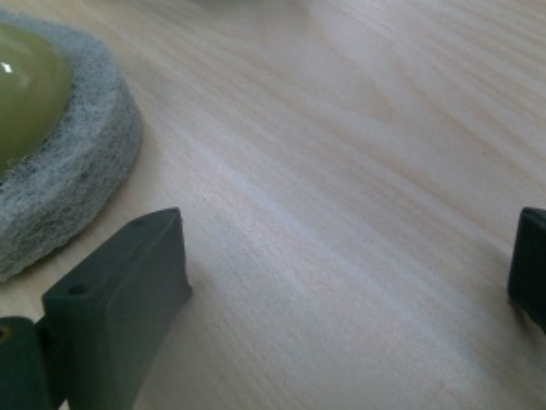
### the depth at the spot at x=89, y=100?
Roughly 11 cm

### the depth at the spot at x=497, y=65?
Roughly 13 cm

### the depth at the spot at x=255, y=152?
Roughly 12 cm

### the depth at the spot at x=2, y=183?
Roughly 10 cm

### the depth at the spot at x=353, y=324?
Roughly 9 cm

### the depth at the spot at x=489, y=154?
Roughly 11 cm

